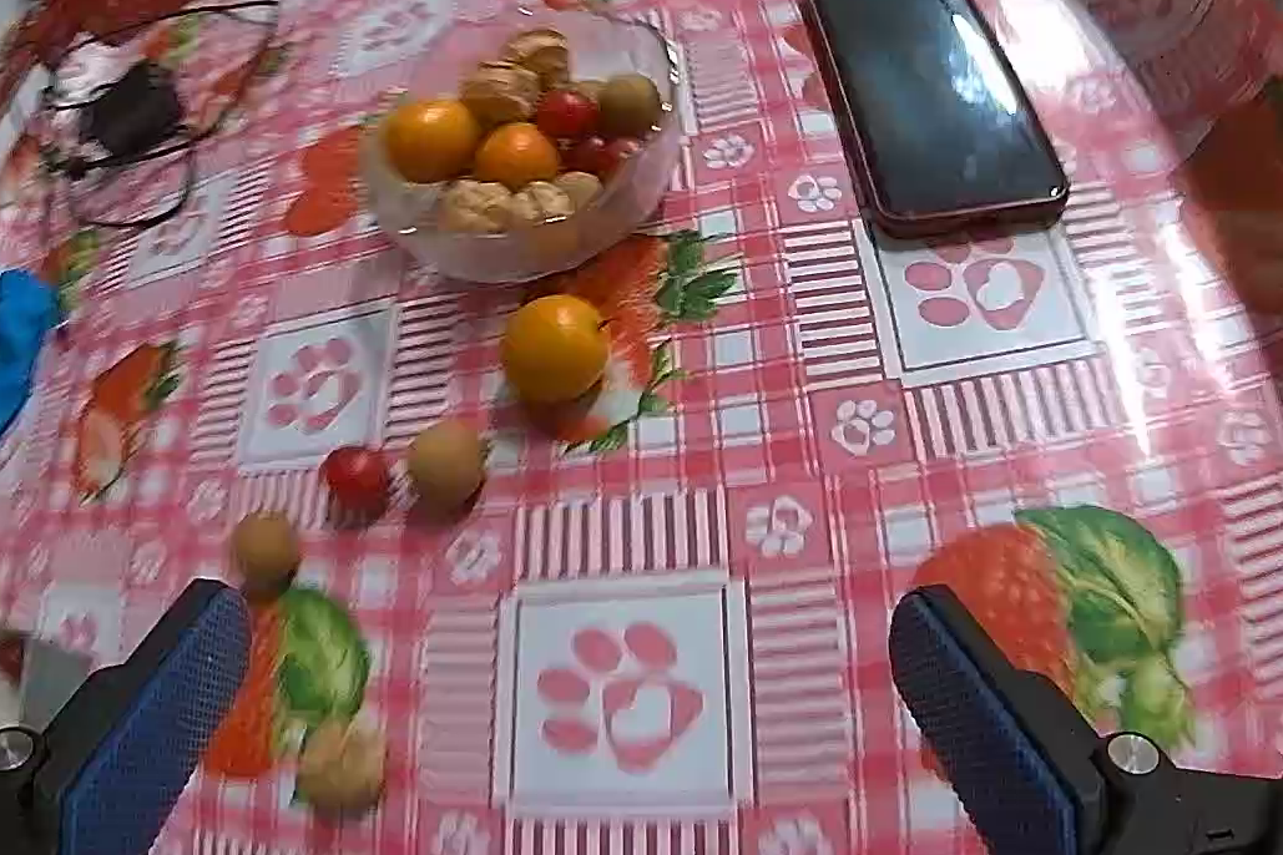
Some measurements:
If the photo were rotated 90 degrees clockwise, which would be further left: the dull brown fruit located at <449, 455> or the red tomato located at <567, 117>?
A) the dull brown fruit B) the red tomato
A)

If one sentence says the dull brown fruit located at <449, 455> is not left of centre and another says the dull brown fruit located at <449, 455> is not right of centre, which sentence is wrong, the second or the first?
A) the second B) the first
B)

